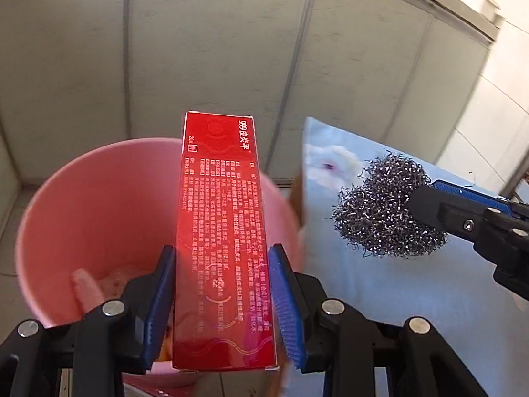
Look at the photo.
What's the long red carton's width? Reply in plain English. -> That'd be about 3.8 centimeters.
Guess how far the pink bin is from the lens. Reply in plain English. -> Approximately 30.3 centimeters.
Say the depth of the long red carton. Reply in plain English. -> It's roughly 10.7 centimeters from the lens.
